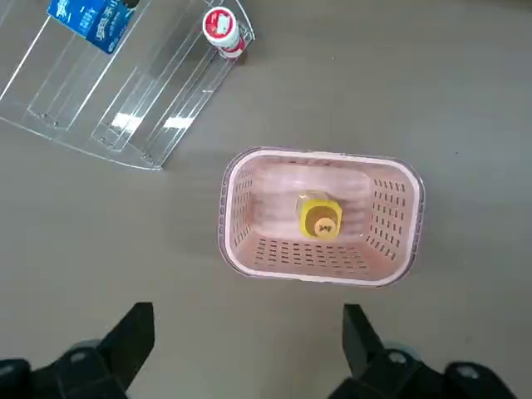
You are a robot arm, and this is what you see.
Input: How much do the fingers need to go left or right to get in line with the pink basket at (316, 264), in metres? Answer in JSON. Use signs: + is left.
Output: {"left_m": -0.085}
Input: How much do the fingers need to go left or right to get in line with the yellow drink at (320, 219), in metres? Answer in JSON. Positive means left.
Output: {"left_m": -0.075}
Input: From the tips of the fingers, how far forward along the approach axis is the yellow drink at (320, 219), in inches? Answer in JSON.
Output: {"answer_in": 11.0}
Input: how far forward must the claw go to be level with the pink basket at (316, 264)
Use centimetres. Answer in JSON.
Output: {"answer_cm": 38.8}
